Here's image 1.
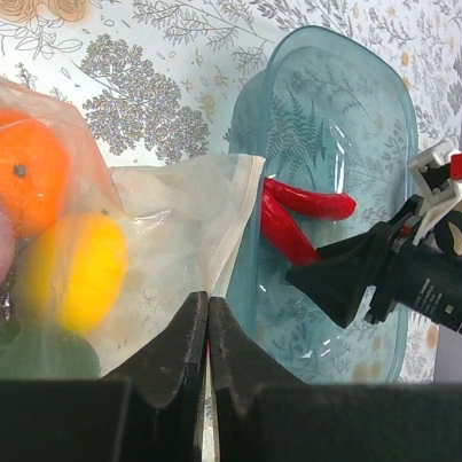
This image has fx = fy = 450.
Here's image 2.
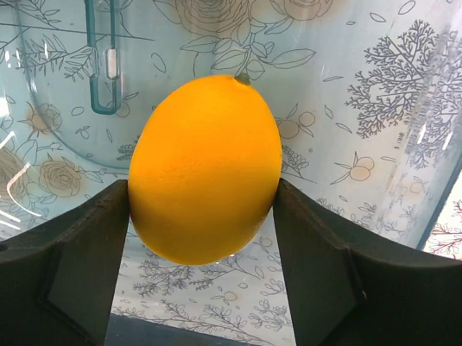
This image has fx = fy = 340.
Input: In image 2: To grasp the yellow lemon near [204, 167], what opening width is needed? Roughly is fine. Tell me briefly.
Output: Approximately 58 mm.
